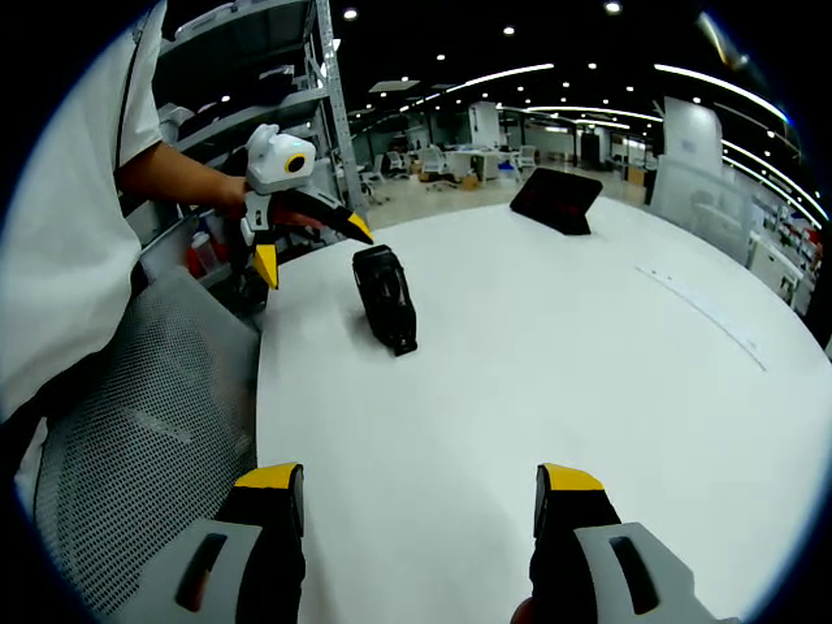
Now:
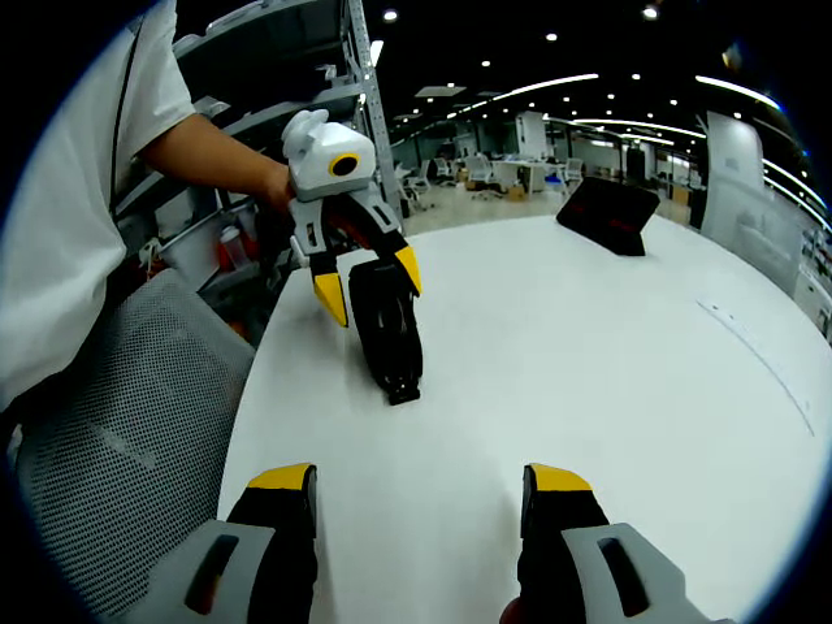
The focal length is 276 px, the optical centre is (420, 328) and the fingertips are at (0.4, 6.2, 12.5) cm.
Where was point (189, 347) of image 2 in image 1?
[204, 336]
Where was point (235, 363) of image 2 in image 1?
[246, 348]
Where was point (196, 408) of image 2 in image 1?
[219, 389]
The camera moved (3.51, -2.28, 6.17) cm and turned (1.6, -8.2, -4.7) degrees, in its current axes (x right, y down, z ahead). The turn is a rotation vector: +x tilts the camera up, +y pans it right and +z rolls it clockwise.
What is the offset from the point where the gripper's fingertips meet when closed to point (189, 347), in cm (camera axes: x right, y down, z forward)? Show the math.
Match in image 1: (204, 336)
Lens distortion: too large to triangulate
Depth by eye ≈ 21.4 cm
Right of the camera ≈ -24.2 cm
Down from the camera ≈ 2.0 cm
From the fingertips = (right, down, depth) - fingertips = (-24.2, 2.0, 21.4) - (0.4, 6.2, 12.5) = (-24.6, -4.2, 8.9) cm
Is that point where the fingertips would close? no
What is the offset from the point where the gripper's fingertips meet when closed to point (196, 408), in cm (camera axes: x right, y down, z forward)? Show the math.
Match in image 1: (219, 389)
Lens distortion: too large to triangulate
Depth by eye ≈ 19.2 cm
Right of the camera ≈ -21.4 cm
Down from the camera ≈ 7.7 cm
From the fingertips = (right, down, depth) - fingertips = (-21.4, 7.7, 19.2) - (0.4, 6.2, 12.5) = (-21.8, 1.5, 6.7) cm
Is that point where the fingertips would close? no
